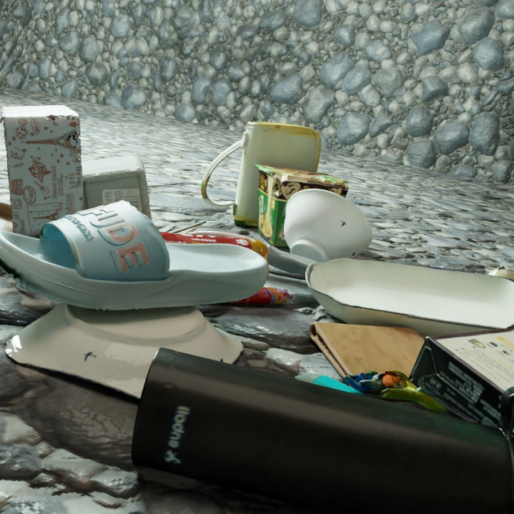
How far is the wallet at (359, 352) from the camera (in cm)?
56.4
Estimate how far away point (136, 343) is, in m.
0.508
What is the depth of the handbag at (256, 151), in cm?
102.2
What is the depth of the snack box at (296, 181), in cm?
95.0
